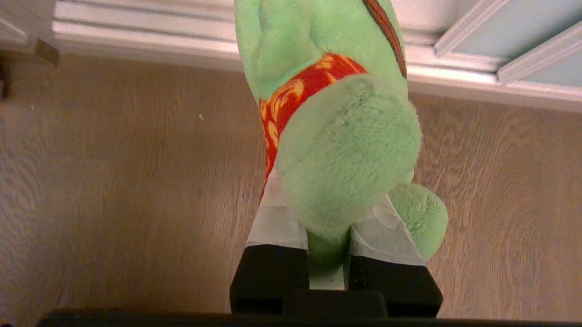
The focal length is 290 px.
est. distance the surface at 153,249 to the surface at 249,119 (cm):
33
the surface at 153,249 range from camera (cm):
60
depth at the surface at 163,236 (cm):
60
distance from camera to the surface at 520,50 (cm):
53
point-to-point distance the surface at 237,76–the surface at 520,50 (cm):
55
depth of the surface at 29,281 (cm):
59
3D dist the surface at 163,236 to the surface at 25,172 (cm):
32
